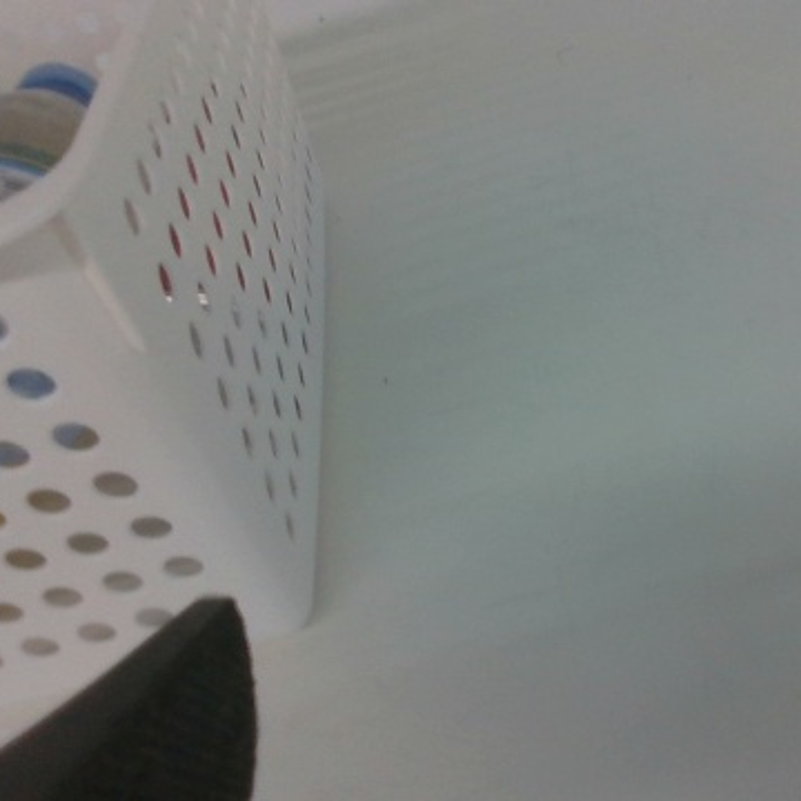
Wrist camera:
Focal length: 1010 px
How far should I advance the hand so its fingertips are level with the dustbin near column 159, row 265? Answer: 10.9 cm
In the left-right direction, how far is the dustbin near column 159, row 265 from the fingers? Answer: 8.3 cm to the left
